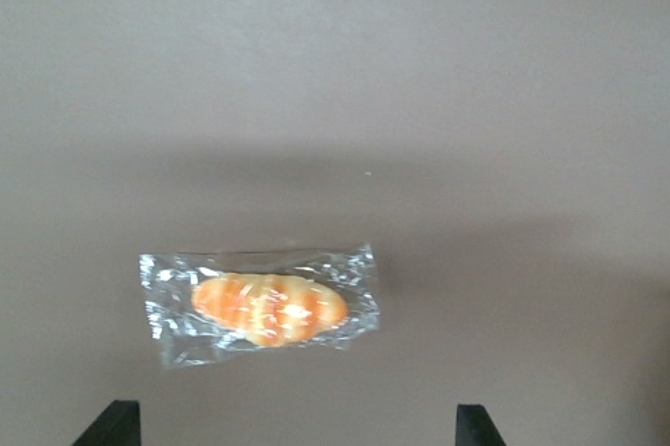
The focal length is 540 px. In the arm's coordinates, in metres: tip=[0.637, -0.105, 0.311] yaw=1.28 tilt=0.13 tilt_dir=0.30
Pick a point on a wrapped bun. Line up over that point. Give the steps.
Wrapped bun: at (267, 309)
Going straight down, the gripper lands at: (290, 175)
Offset right in the picture ≈ -0.022 m
Offset up in the picture ≈ -0.105 m
Picture right, in the arm's axes = (cos(yaw), sin(yaw)) = (cos(1.28), sin(1.28)) = (0.287, 0.958)
Picture up, in the arm's axes = (-sin(yaw), cos(yaw)) = (-0.958, 0.287)
Move = offset right × picture right + offset up × picture up = -0.022 × (0.287, 0.958) + (-0.105) × (-0.958, 0.287) = (0.094, -0.051) m
Target = tip + move = (0.637, -0.105) + (0.094, -0.051) = (0.731, -0.156) m
Length of the move = √(0.094² + (-0.051)²) = 0.107 m
Lined up already (within 0.02 m)? 0.107 ≥ 0.02, so no
